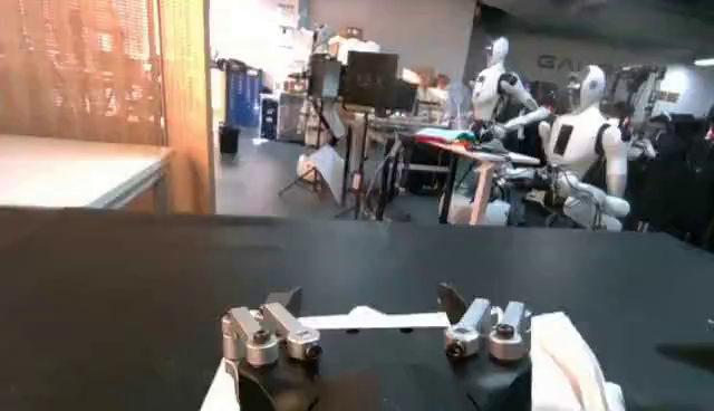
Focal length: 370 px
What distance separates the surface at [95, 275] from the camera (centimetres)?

41.0 centimetres

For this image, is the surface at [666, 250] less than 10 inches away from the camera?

no

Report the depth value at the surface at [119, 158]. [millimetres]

936 millimetres

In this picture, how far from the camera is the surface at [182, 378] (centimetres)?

28.9 centimetres

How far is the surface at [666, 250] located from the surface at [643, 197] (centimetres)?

188.6 centimetres

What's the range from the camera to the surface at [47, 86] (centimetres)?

115.4 centimetres

